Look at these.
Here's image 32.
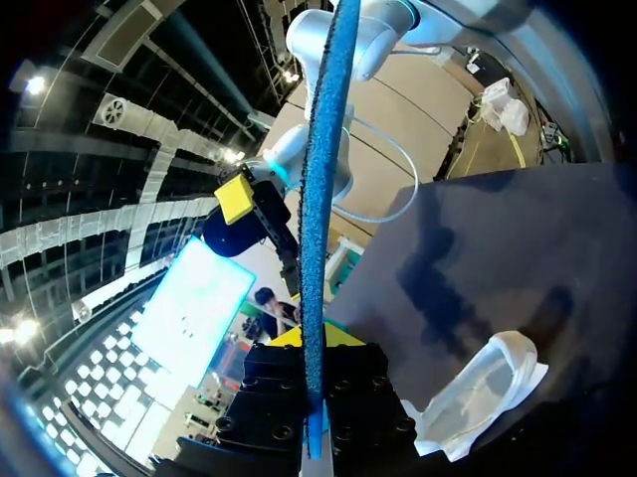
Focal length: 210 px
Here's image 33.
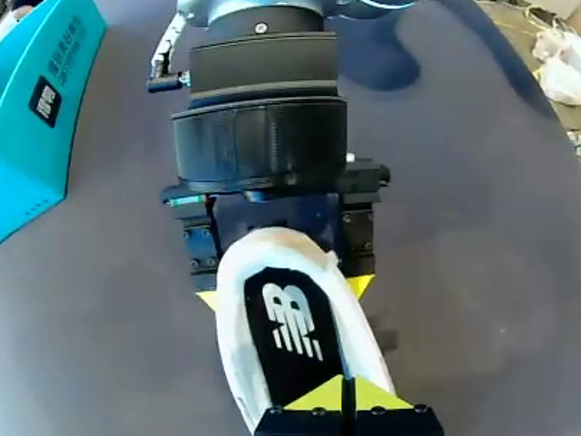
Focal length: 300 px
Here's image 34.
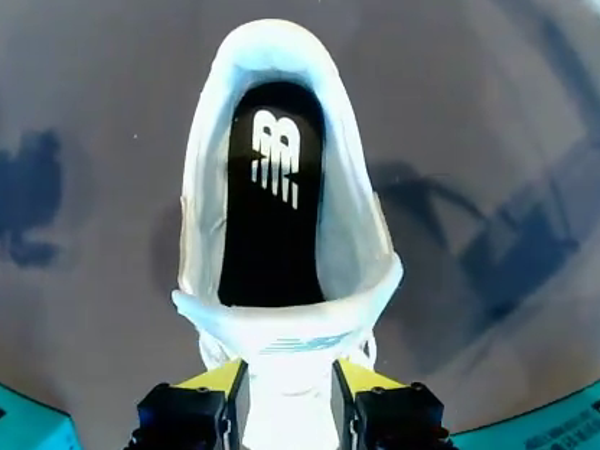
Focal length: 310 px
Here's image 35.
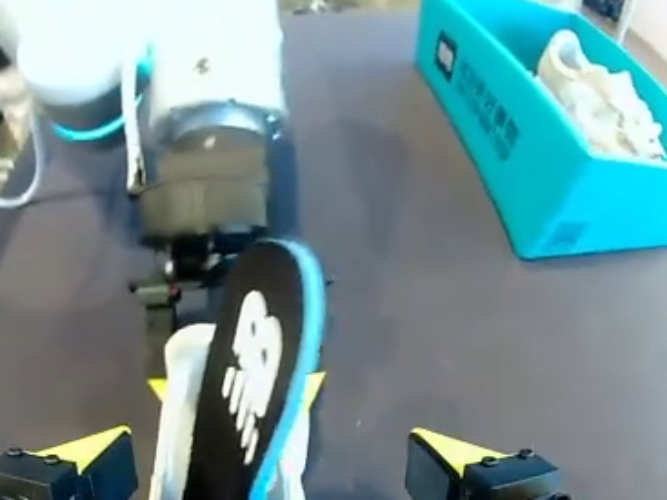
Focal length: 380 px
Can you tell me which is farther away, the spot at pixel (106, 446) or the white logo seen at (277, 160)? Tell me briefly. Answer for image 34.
The spot at pixel (106, 446) is deeper.
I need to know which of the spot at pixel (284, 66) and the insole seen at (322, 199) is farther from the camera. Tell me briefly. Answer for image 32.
The more distant is the spot at pixel (284, 66).
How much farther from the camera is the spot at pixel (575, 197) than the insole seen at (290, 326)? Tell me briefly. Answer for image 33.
by 0.05 meters
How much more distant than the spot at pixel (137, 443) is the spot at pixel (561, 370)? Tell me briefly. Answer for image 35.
It's 0.04 meters farther away.
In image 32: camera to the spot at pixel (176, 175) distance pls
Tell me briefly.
Close to 4.81 meters.
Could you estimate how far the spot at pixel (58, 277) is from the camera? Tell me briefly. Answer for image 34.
About 0.21 meters from the camera.
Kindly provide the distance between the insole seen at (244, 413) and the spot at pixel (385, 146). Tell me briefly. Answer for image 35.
Best guess: 0.36 meters.
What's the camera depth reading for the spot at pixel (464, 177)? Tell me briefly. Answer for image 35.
I'd say 0.40 meters.
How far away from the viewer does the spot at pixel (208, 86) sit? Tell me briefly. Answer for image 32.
Close to 3.76 meters.
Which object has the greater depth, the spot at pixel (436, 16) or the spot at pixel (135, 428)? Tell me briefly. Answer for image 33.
The spot at pixel (436, 16).
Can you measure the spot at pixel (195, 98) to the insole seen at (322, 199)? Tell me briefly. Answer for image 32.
5.97 meters or so.
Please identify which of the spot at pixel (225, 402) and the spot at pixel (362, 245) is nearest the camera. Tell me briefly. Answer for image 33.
That would be the spot at pixel (362, 245).
